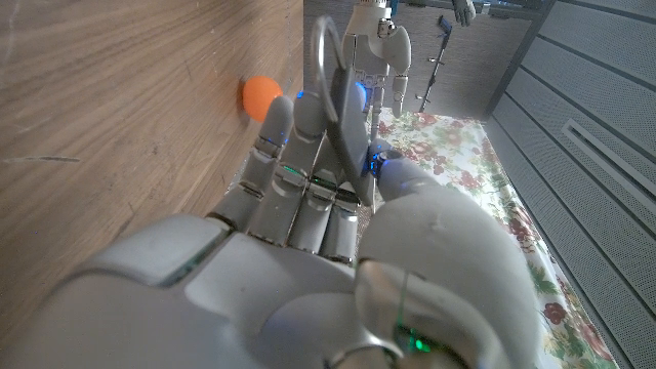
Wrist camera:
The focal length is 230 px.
Question: Report the depth value at the surface at column 414, row 60. Round it.
Answer: 183 centimeters

Question: Report the depth value at the surface at column 541, row 45. Round it.
Answer: 161 centimeters

Question: Report the depth value at the surface at column 527, row 110. Round it.
Answer: 166 centimeters

Question: Report the depth value at the surface at column 138, row 150. Round it.
Answer: 21 centimeters

Question: Report the depth value at the surface at column 150, row 211. Round it.
Answer: 24 centimeters

Question: Report the depth value at the surface at column 537, row 15. Round it.
Answer: 159 centimeters

Question: I'd like the distance from the camera to the surface at column 593, row 76. Round it.
Answer: 126 centimeters

